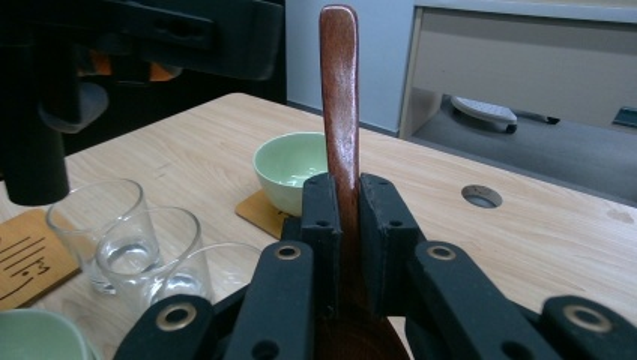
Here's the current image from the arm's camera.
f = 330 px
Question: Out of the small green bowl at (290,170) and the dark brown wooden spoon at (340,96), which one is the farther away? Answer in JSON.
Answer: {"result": "small green bowl"}

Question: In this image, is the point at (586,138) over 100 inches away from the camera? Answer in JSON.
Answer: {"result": false}

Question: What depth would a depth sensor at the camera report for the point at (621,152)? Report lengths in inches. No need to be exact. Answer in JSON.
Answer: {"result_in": 66}

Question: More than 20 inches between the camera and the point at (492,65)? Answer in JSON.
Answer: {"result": true}

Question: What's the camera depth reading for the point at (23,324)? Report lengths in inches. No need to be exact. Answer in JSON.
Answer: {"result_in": 7}

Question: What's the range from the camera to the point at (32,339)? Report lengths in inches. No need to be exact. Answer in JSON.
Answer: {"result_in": 8}

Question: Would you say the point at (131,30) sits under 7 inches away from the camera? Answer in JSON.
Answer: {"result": true}

